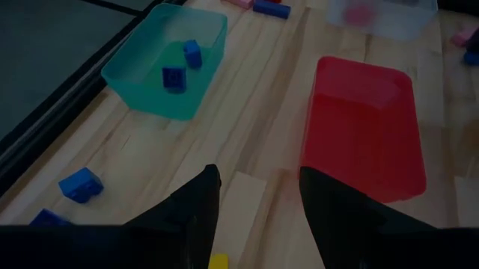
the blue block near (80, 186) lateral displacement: 191 mm to the left
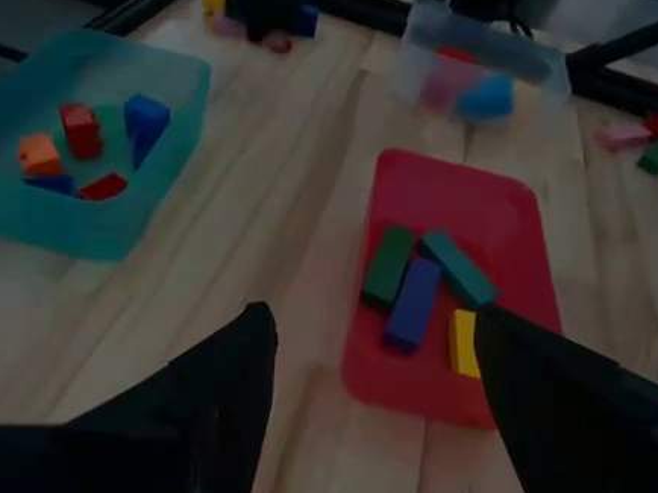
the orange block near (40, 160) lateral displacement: 221 mm to the left
